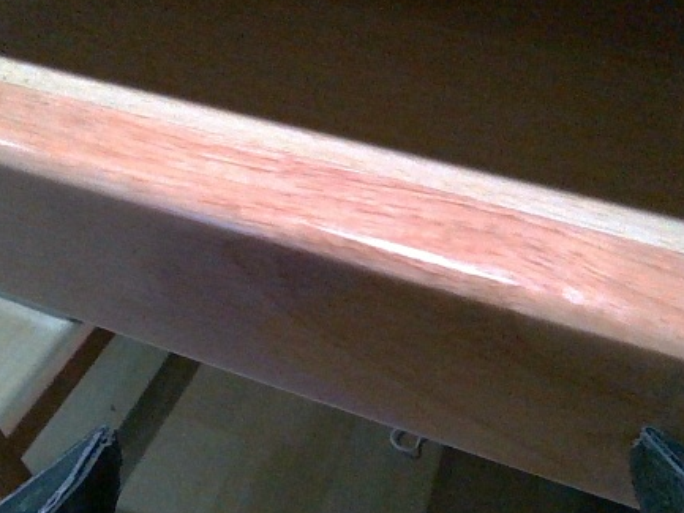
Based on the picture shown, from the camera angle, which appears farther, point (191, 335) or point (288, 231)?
point (191, 335)

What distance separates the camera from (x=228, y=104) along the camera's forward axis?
157 millimetres

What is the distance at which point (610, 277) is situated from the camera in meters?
0.094

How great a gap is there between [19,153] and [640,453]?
0.114 meters

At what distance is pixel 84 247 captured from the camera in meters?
0.117

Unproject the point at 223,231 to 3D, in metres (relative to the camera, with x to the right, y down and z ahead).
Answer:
(-0.019, -0.004, 0.101)

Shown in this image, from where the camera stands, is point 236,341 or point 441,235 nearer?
point 441,235

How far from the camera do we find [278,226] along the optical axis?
99 mm

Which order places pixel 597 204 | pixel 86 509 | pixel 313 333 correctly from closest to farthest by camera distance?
pixel 86 509 → pixel 313 333 → pixel 597 204

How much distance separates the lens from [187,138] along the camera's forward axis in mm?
111

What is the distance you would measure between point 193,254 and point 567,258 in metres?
0.061

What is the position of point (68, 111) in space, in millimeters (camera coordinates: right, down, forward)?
(-50, -27, 115)

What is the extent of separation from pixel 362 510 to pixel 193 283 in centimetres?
72.4

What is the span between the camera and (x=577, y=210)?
0.446 feet

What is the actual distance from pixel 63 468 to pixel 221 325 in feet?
0.138

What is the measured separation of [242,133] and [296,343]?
0.057 metres

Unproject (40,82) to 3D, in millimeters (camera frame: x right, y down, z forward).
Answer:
(-76, -44, 160)

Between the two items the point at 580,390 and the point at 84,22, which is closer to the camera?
the point at 580,390

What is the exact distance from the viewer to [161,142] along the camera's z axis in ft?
0.361

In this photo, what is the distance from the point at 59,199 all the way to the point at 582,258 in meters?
0.088

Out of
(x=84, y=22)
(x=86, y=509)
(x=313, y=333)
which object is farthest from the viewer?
(x=84, y=22)

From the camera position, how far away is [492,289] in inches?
3.63

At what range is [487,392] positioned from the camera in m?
0.106
